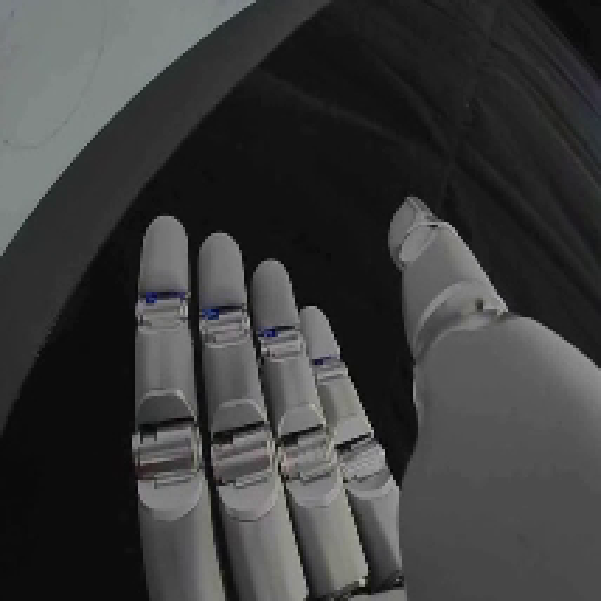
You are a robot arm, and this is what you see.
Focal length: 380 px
How far does pixel (588, 164) lie from the point of view of this shot? (in millimeters) 1338
What is the direct line distance between pixel (588, 251) and pixel (563, 226)? (in millimeters) 158
Report the point-to-point distance between pixel (599, 133) and pixel (588, 164). (in millimeters) 502
Let me know the depth of pixel (504, 231). (in millimeters) 882
